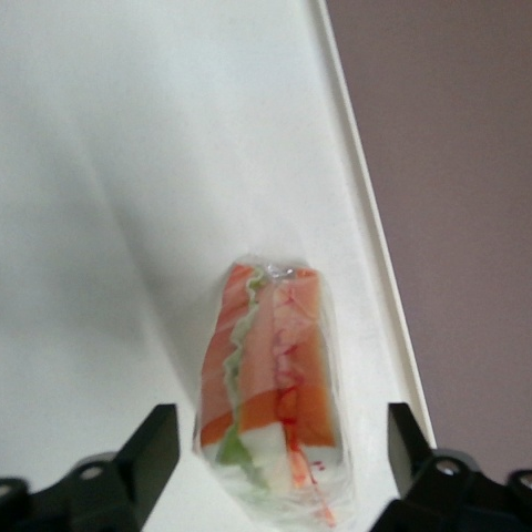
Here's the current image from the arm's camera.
Figure out the three-component gripper-frame offset to the sandwich located at (269,366).

1 centimeter left, then 2 centimeters up, then 0 centimeters back.

Can you see the tray? Return a boolean.

True

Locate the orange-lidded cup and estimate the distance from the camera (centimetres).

Not in this picture.

